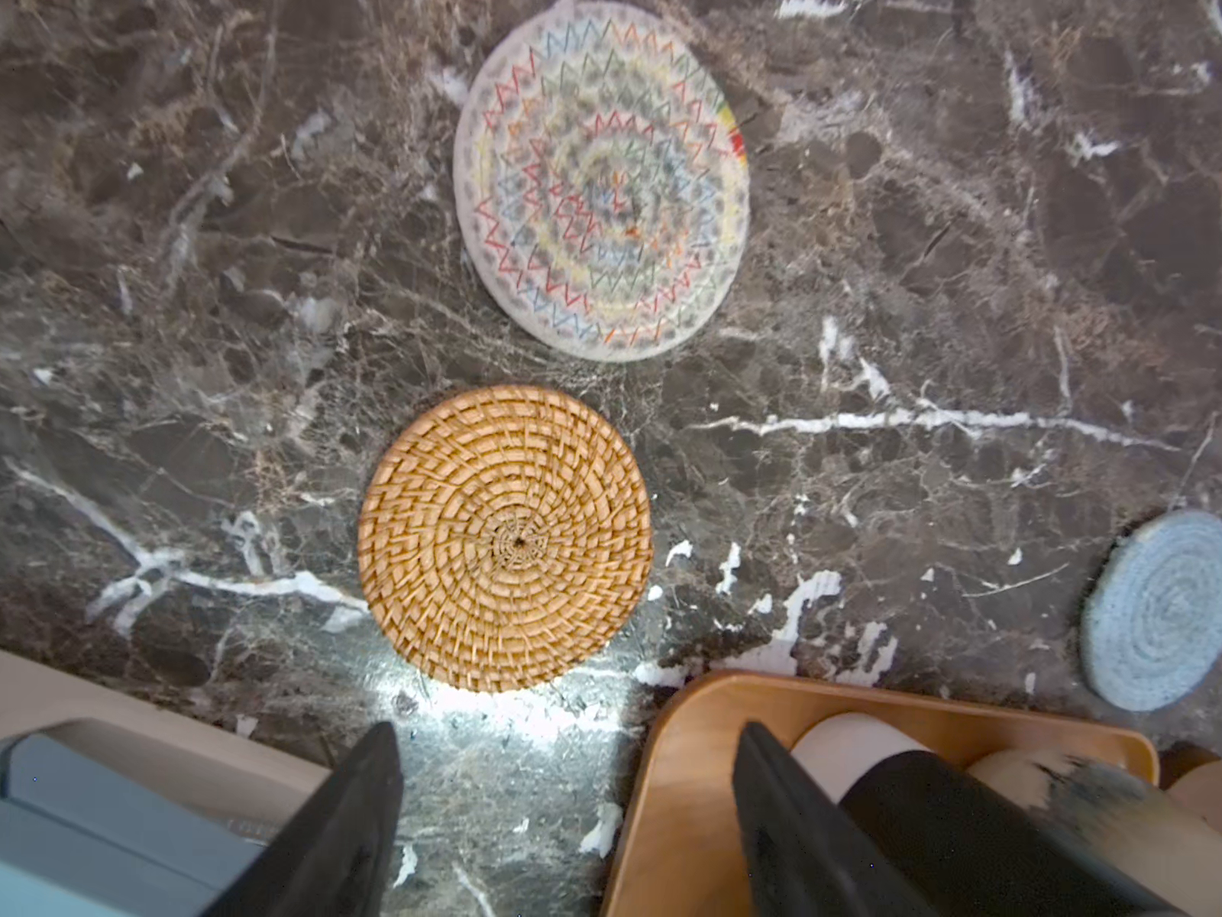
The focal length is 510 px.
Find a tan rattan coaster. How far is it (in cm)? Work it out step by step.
Position in the image: (504, 520)
Edge pixels: (376, 618), (632, 454)
Apparent span = sqrt((632 - 376)**2 + (618 - 454)**2) = 304 px
Physical span ~ 10.6 cm
Distance = focal length * physical span / apparent span = 510 * 10.6 / 304 = 17.8 cm
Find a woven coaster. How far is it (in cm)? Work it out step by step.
Position in the image: (601, 150)
Edge pixels: (454, 181), (748, 181)
Apparent span = 748 - 454 = 294 px
Physical span ~ 10.4 cm
Distance = focal length * physical span / apparent span = 510 * 10.4 / 294 = 18.0 cm
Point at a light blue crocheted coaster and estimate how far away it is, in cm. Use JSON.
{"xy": [1161, 606], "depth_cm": 27.0}
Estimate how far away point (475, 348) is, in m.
0.179
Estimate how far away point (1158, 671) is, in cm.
28.0
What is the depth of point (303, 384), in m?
0.167
